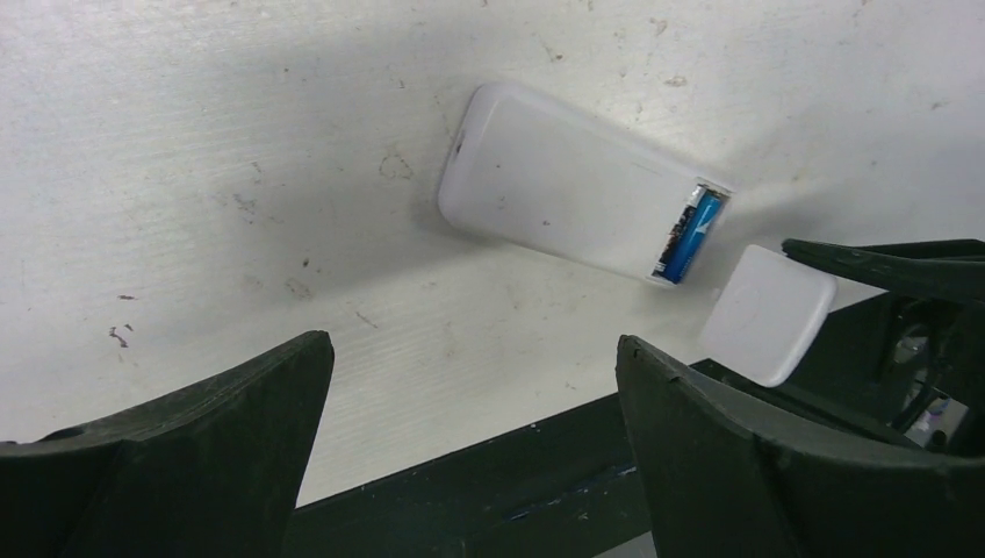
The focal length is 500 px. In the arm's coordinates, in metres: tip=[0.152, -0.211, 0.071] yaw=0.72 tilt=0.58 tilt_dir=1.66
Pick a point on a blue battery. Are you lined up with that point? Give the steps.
Blue battery: at (709, 206)
Where the gripper would land: (422, 265)
Gap right in the image ≈ 0.127 m
Gap up in the image ≈ 0.016 m
Image right, in the arm's axes = (cos(yaw), sin(yaw)) = (cos(0.72), sin(0.72)) = (0.752, 0.659)
Image up, in the arm's axes = (-sin(yaw), cos(yaw)) = (-0.659, 0.752)
Move = gap right × image right + gap up × image up = 0.127 × (0.752, 0.659) + 0.016 × (-0.659, 0.752) = (0.085, 0.096) m
Goal = tip + move = (0.152, -0.211) + (0.085, 0.096) = (0.237, -0.115) m
Distance to move = √(0.085² + 0.096²) = 0.128 m
Lined up (within 0.02 m)? 0.128 ≥ 0.02, so no
